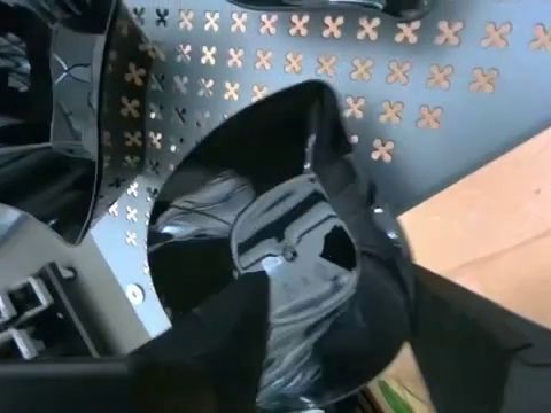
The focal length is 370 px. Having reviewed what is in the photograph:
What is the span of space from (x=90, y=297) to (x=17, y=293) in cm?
29.4

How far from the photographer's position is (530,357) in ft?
0.17

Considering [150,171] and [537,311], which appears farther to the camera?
[150,171]

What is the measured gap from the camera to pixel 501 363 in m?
0.06

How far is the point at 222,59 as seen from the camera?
0.30 metres

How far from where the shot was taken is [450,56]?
22.8 centimetres

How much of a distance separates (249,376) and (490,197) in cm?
21.6

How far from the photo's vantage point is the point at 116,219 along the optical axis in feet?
1.26

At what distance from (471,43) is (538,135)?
70 mm

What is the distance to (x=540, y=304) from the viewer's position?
0.23m

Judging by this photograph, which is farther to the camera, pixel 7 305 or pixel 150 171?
pixel 7 305

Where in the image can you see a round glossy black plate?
(270, 230)

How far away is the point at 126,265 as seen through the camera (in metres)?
0.39

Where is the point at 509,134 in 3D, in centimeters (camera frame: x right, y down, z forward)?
(14.5, -4.4, 22.2)

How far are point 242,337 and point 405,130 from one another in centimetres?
21.4

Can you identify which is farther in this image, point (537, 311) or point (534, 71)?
point (537, 311)

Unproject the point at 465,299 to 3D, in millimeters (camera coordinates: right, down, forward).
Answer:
(40, 20, 76)

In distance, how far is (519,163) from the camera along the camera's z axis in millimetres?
222
